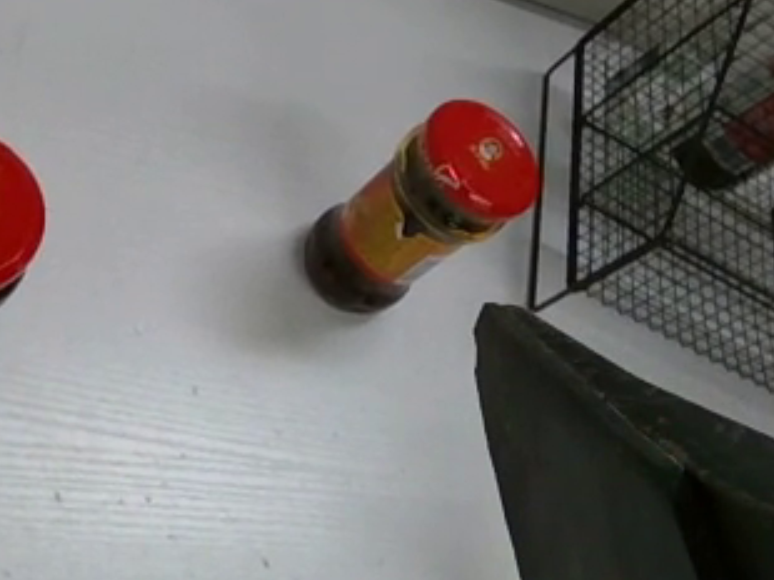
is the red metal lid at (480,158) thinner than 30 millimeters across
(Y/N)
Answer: N
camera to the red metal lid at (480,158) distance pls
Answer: 467 millimeters
